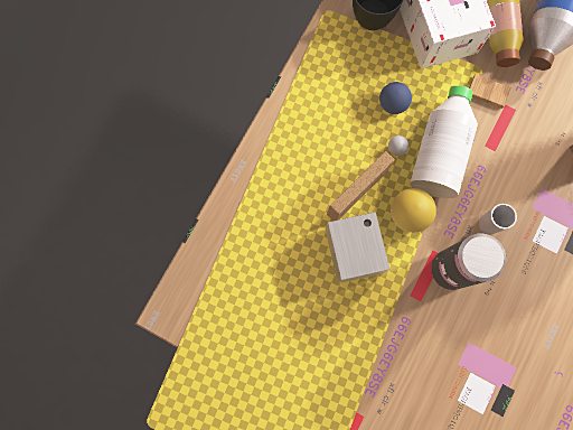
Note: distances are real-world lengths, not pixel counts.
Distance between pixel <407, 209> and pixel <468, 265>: 12.1 centimetres
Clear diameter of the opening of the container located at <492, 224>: 2.8 centimetres
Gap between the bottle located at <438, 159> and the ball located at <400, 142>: 1.6 centimetres
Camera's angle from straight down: 11 deg
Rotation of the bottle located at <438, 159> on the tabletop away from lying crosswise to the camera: 72 deg
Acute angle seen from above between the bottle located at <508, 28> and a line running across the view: 89 deg
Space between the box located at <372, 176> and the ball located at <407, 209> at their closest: 3.2 centimetres
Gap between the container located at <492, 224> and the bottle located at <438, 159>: 4.2 centimetres
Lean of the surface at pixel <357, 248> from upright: 90 deg
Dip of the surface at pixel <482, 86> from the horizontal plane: 0 deg
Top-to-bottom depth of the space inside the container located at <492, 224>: 4.7 centimetres
